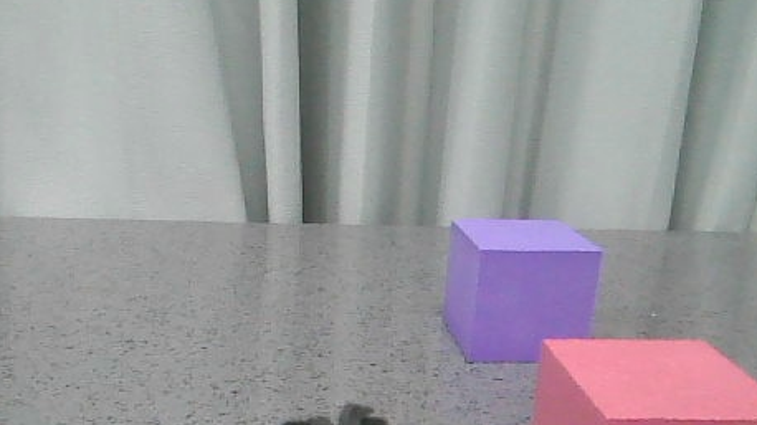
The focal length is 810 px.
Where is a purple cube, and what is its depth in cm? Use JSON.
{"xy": [523, 275], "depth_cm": 39.5}
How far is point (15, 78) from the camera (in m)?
0.621
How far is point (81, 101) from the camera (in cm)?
62.7
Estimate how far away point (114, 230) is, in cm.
62.0
